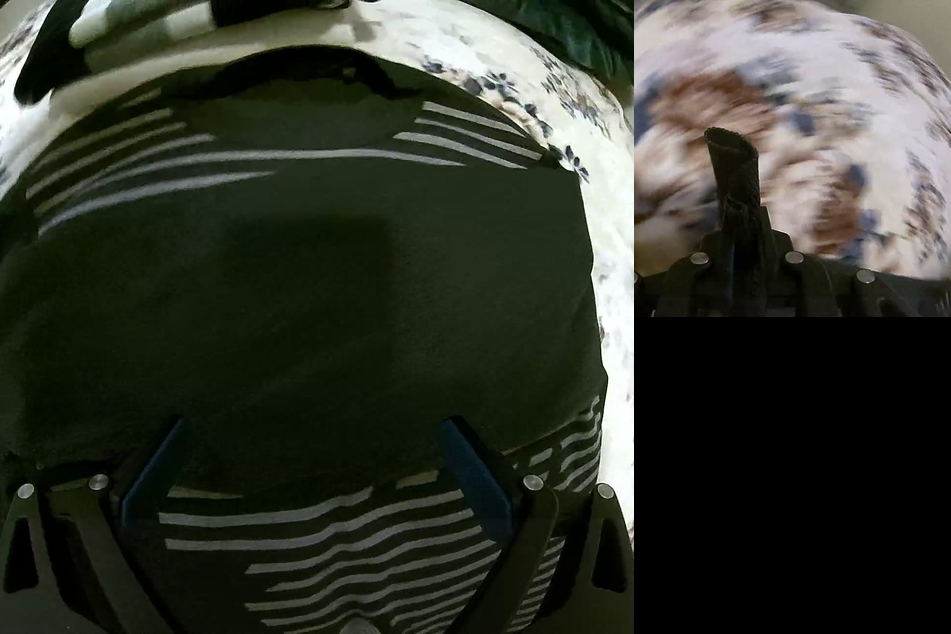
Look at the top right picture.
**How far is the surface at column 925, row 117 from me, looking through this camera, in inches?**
approximately 23.2in

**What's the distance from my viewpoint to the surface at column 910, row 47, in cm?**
approximately 90.9cm

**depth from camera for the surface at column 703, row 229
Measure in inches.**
approximately 7.6in

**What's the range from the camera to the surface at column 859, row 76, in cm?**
approximately 46.3cm

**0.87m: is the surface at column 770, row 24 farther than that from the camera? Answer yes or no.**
no

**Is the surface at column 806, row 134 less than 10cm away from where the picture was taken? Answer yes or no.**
no

